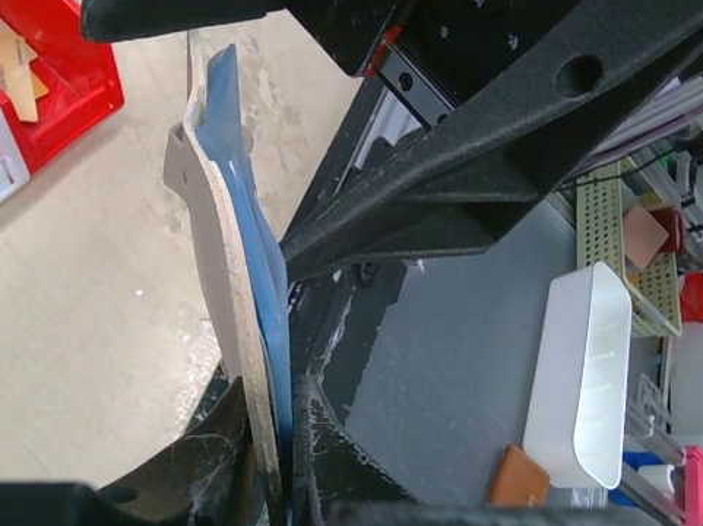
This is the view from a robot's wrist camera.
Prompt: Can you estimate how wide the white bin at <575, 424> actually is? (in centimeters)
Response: Approx. 12.7cm

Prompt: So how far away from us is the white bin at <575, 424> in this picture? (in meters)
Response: Approx. 0.704m

